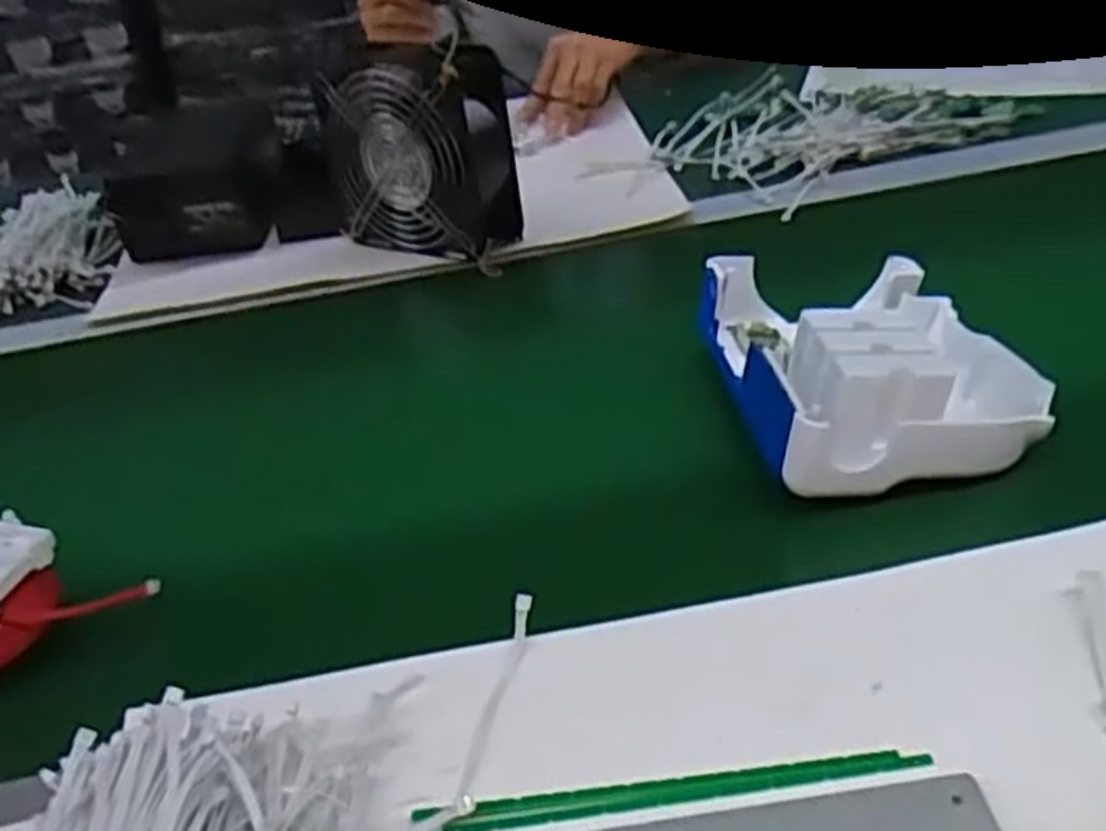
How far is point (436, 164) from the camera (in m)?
0.740
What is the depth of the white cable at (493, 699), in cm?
43.0
